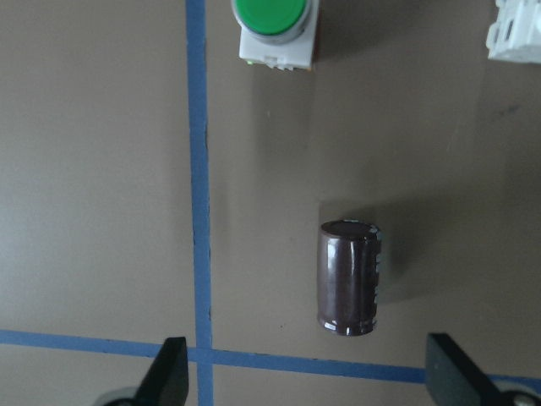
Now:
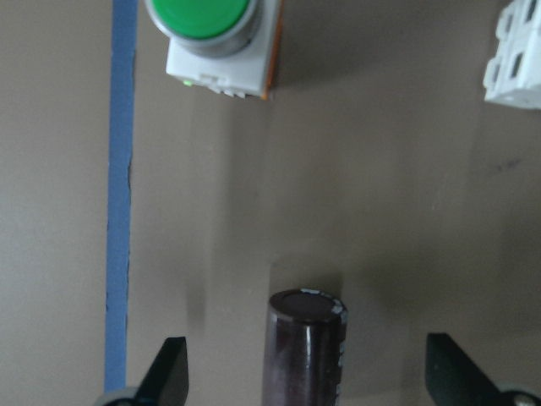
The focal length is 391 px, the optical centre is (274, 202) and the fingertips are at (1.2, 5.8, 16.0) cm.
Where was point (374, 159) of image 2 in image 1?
[398, 113]
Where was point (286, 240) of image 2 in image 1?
[330, 182]
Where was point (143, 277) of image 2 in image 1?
[220, 217]
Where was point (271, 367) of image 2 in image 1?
[324, 274]
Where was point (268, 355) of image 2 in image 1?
[321, 266]
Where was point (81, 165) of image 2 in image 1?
[168, 132]
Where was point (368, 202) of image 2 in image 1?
[394, 148]
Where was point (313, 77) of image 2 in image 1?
[347, 50]
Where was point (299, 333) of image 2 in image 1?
[345, 247]
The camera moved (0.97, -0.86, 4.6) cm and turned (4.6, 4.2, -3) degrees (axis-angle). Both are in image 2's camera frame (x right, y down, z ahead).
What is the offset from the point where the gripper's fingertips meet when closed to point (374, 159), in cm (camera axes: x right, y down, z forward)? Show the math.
In image 1: (398, 113)
Lens distortion: small
Corrected for the turn = (398, 113) rotated by (-4.6, -4.2, 3) degrees = (369, 153)
Shift in y = 153 - 159 = -6 px, too small to triangulate
Depth by eye ~ 15.4 cm
Right of the camera = (x - centre x) * depth / focal length = (374 - 274) * 15.4 / 391 = 3.9 cm
Down from the camera = (y - centre y) * depth / focal length = (159 - 202) * 15.4 / 391 = -1.7 cm
Offset = (right, down, depth) - fingertips = (3.9, -1.7, 15.4) - (1.2, 5.8, 16.0) = (2.7, -7.5, -0.6) cm
Between the fingers? no
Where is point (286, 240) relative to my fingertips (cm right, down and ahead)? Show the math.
In image 1: (330, 182)
Lens distortion: small
Corrected for the turn = (330, 182) rotated by (-4.6, -4.2, 3) degrees = (301, 216)
Shift in y = 216 - 240 = -24 px
Pixels from centre = 216 - 202 = 14 px
Depth = (focal length * move down - pixels from centre * move ahead) / shift = (391 * (-0.86) - 14 * 4.6) / (-24) = (-336.26 - 64.4) / (-24) = -400.66 / (-24) = 16.7 cm
Right of the camera = (x - centre x) * depth / focal length = (286 - 274) * 16.7 / 391 = 0.5 cm
Down from the camera = (y - centre y) * depth / focal length = (240 - 202) * 16.7 / 391 = 1.6 cm
Offset = (right, down, depth) - fingertips = (0.5, 1.6, 16.7) - (1.2, 5.8, 16.0) = (-0.7, -4.2, 0.7) cm
Between the fingers? no
